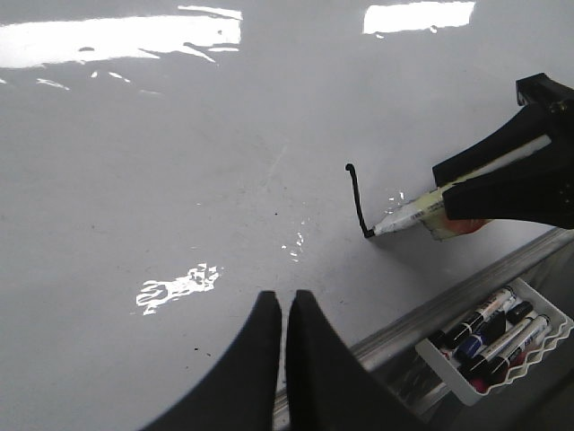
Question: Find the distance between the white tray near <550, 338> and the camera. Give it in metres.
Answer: Roughly 0.549m

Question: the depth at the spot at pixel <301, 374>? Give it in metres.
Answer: Roughly 0.081m

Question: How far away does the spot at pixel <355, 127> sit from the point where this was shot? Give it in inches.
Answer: Roughly 11.7in

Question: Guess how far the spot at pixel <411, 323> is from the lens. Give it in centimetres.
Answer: Roughly 30.1cm

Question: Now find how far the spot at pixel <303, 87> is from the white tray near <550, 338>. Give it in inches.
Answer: Roughly 18.8in

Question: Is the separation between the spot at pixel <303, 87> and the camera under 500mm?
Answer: Yes

